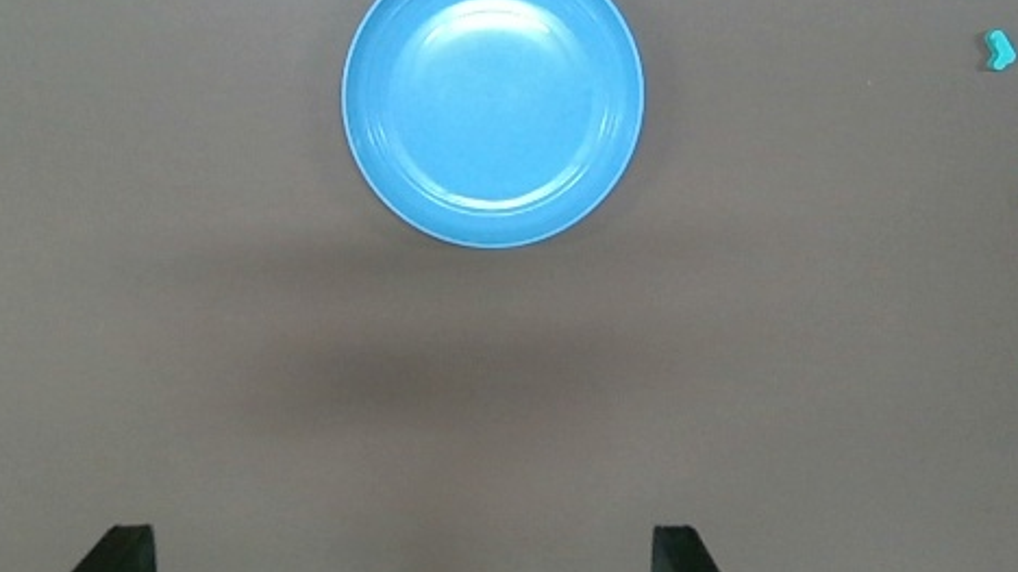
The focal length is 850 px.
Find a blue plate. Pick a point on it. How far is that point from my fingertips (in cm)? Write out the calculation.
Where the fingertips would meet: pixel (406, 543), depth ≈ 16.4 cm
Blue plate: pixel (492, 90), depth ≈ 56.6 cm
Forward = object depth − fingertip depth = 56.6 − 16.4 = 40.2 cm
Right of the fingertips ≈ 3.3 cm
Down from the fingertips ≈ -15.2 cm
Straight-line distance = √(forward² + right² + down²) = √(40.2² + 3.3² + (-15.2)²) = 43.1 cm
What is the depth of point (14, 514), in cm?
63.9
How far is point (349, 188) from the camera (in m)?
0.585
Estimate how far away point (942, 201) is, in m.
0.593
